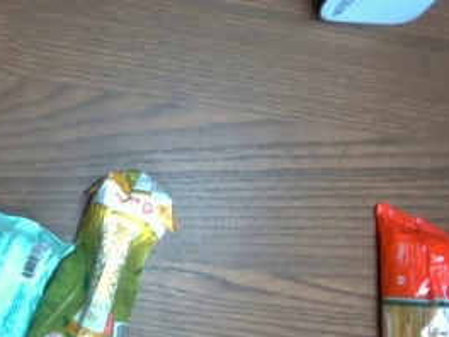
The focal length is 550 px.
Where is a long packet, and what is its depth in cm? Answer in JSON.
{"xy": [82, 317], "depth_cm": 34.7}
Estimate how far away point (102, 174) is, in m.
0.41
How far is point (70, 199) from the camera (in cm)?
39.9
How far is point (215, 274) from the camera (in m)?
0.41
